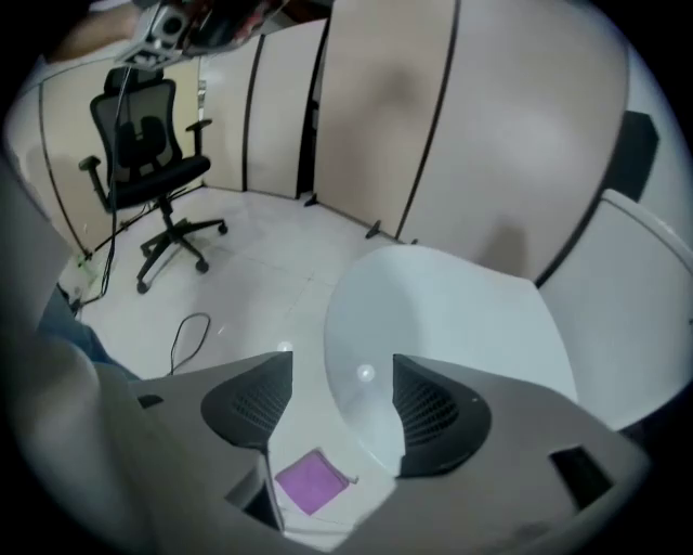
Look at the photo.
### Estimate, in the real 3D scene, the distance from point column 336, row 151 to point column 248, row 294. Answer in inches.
~45.2 in

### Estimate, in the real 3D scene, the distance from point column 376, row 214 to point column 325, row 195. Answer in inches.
~20.5 in

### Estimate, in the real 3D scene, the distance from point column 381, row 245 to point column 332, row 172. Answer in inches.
~27.8 in

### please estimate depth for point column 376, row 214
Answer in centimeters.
~112.2 cm

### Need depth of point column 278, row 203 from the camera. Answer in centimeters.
~138.7 cm

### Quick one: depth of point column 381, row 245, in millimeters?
~1078 mm

